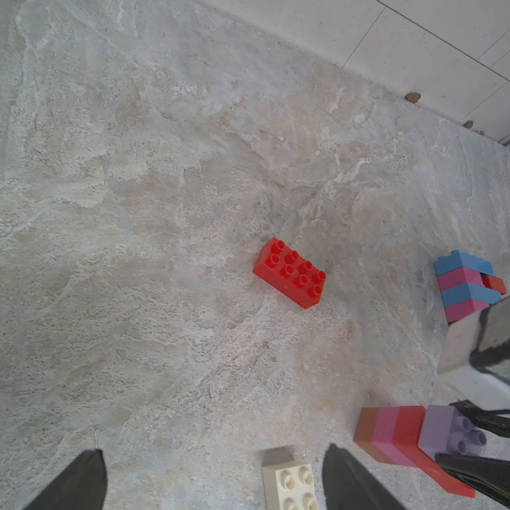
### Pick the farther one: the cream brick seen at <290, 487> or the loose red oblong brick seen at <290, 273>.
loose red oblong brick

